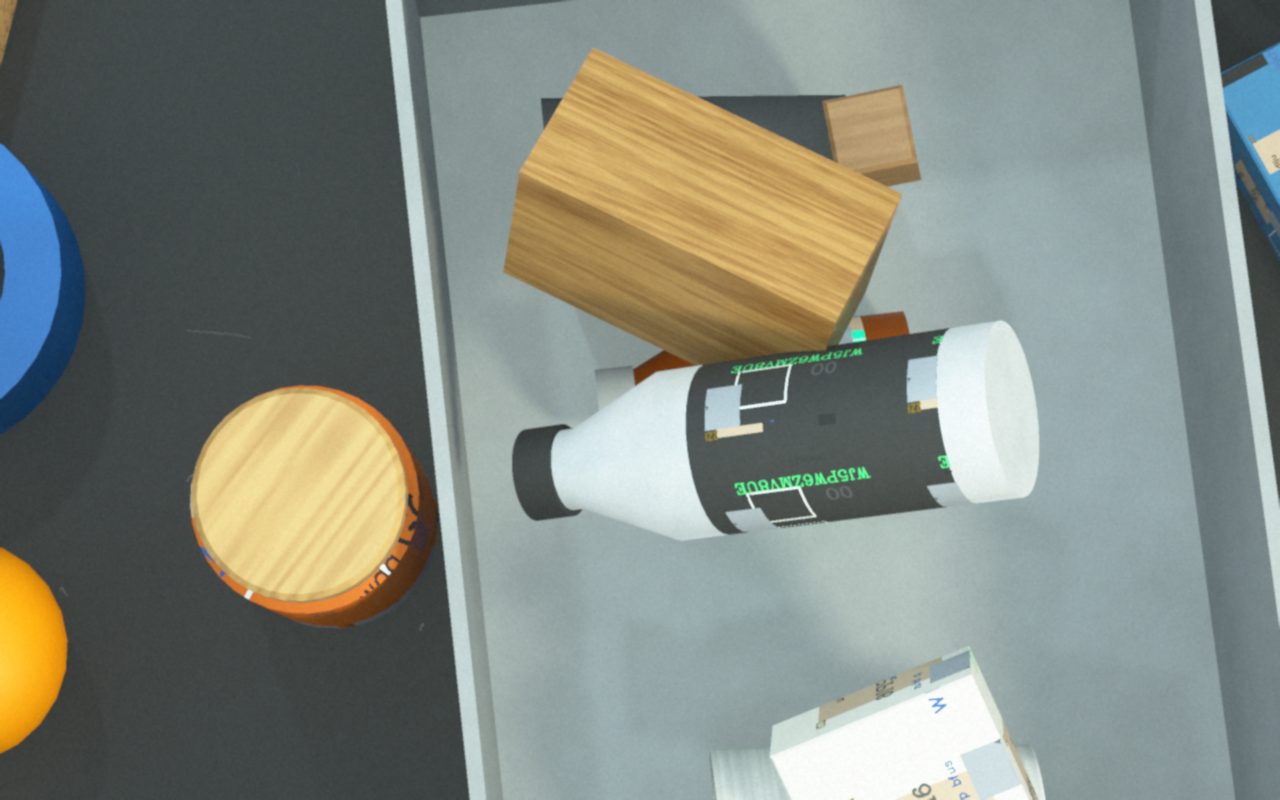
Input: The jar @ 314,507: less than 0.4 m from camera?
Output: No
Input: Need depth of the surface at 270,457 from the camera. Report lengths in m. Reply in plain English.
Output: I'd estimate 1.011 m.
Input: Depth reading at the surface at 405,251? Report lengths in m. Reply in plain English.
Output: That's 1.144 m.
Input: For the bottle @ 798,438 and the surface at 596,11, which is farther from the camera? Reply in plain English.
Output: I'd go with the surface at 596,11.
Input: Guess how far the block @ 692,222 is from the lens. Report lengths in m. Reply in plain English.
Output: It's roughly 0.996 m from the lens.
